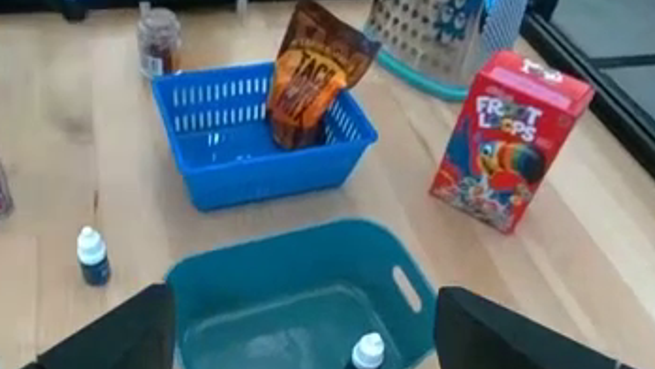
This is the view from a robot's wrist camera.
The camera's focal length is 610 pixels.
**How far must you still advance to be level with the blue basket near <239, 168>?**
0.319 metres from the fingertips.

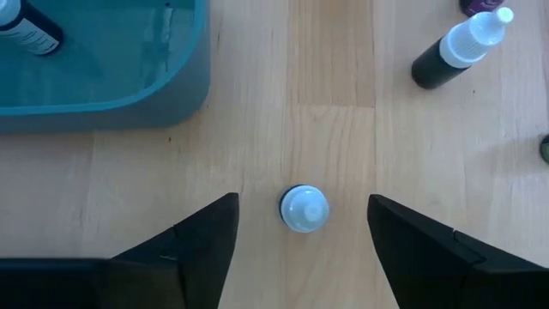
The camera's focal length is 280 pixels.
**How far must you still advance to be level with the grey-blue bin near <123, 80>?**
0.046 metres from the fingertips.

